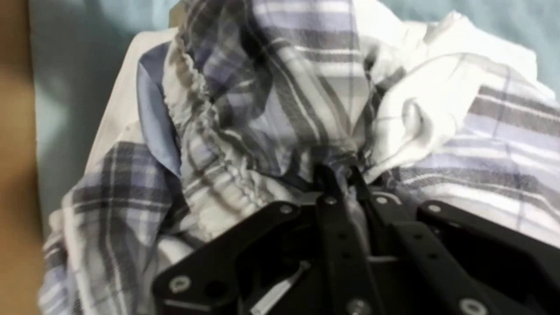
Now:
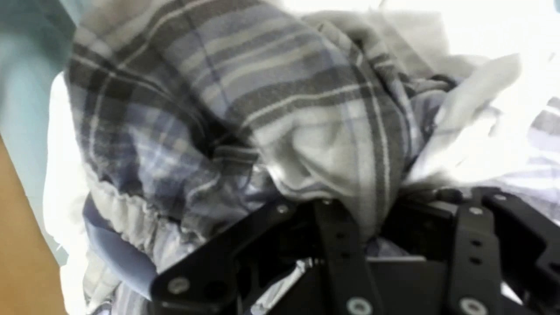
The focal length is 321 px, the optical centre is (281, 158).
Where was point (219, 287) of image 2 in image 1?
on the gripper
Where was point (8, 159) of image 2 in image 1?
[33, 100]
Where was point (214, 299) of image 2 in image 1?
on the gripper
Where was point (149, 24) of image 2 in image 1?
out of view
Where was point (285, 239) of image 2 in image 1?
on the gripper
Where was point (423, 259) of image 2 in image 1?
on the gripper
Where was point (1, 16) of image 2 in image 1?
out of view
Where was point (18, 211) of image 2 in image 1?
[24, 155]
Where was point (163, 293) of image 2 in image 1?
on the gripper
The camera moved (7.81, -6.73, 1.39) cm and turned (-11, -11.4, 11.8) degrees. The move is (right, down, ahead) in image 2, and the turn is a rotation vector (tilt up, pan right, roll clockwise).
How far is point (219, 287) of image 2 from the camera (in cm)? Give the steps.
Same point in image 1: it moves with the camera, so can't triangulate
Depth ≈ 8.6 cm
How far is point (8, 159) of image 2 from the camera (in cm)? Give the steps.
Same point in image 1: (33, 100)
Lens distortion: small
Without the rotation = (33, 100) rotated by (11, 11.4, -11.8) degrees = (104, 88)
Disparity in x = 104 - 8 = 96 px
Pixels from centre = 104 - 281 = -177 px
Depth = (focal length × move right - pixels from centre × move ahead) / disparity = (321 × 7.81 - (-177) × 1.39) / 96 = (2507.01 - (-246.03)) / 96 = 2753.04 / 96 = 28.7 cm
